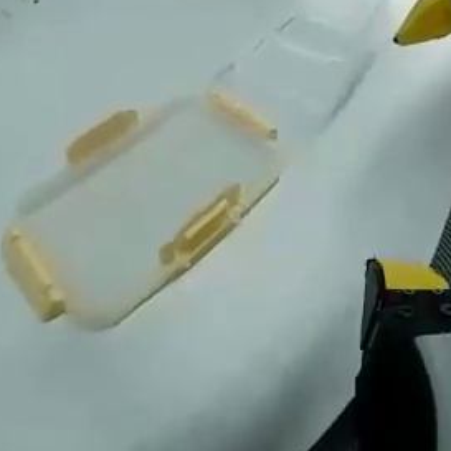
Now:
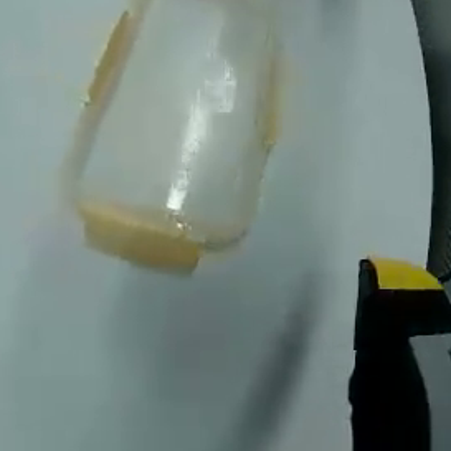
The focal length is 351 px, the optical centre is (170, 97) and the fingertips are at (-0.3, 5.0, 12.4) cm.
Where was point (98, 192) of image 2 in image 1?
[29, 232]
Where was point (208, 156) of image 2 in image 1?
[133, 248]
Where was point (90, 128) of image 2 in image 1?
[62, 185]
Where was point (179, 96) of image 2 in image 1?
[145, 194]
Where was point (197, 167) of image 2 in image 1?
[122, 249]
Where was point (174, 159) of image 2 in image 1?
[109, 238]
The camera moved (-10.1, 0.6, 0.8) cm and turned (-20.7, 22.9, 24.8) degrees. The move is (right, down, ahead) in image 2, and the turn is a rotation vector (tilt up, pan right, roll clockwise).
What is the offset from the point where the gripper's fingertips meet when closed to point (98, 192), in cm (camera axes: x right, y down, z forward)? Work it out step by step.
In image 1: (29, 232)
Lens distortion: noticeable, but triangulation still works here
With the camera's turn undone = (29, 232) rotated by (20.7, -22.9, -24.8) degrees = (-83, 200)
Shift in x = -83 - 98 = -181 px
Pixels from centre = -83 - 170 = -253 px
Depth = (focal length × move right - pixels from centre × move ahead) / shift = (351 × (-10.1) - (-253) × 0.8) / (-181) = (-3545.1 - (-202.4)) / (-181) = -3342.7 / (-181) = 18.5 cm
Right of the camera ≈ -3.9 cm
Down from the camera ≈ 5.2 cm
From the fingertips = (right, down, depth) - fingertips = (-3.9, 5.2, 18.5) - (-0.3, 5.0, 12.4) = (-3.6, 0.2, 6.1) cm
Between the fingers? no
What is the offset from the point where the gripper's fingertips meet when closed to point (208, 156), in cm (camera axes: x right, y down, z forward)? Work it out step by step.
In image 1: (133, 248)
Lens distortion: noticeable, but triangulation still works here
With the camera's turn undone = (133, 248) rotated by (20.7, -22.9, -24.8) degrees = (34, 154)
Shift in x = 34 - 208 = -174 px
Pixels from centre = 34 - 170 = -136 px
Depth = (focal length × move right - pixels from centre × move ahead) / shift = (351 × (-10.1) - (-136) × 0.8) / (-174) = (-3545.1 - (-108.8)) / (-174) = -3436.3 / (-174) = 19.7 cm
Right of the camera = (x - centre x) × depth / focal length = (208 - 170) × 19.7 / 351 = 2.1 cm
Down from the camera = (y - centre y) × depth / focal length = (156 - 97) × 19.7 / 351 = 3.3 cm
From the fingertips = (right, down, depth) - fingertips = (2.1, 3.3, 19.7) - (-0.3, 5.0, 12.4) = (2.4, -1.7, 7.3) cm
Between the fingers? no
